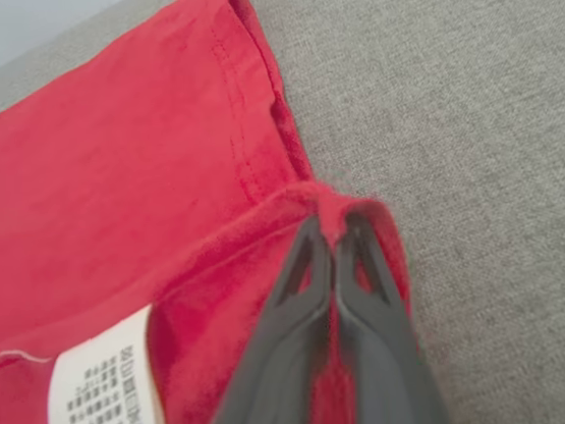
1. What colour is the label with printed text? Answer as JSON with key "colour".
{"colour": "white"}
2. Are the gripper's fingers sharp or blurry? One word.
Blurry
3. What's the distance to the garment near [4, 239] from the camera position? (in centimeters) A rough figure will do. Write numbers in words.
Twenty centimetres
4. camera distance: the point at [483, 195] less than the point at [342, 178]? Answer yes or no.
Yes
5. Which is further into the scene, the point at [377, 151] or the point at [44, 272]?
The point at [44, 272]
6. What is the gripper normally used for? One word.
Grasping
